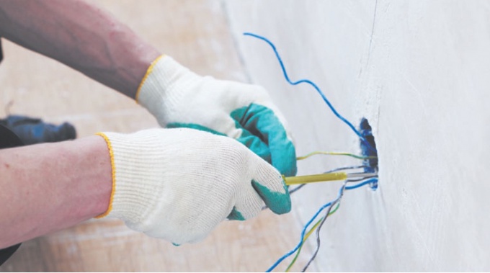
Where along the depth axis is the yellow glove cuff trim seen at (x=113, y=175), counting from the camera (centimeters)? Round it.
82 cm
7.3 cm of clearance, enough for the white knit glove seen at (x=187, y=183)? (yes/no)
no
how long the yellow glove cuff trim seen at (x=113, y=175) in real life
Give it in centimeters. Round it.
7 cm
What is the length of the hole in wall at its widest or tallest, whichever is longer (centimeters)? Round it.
7 cm
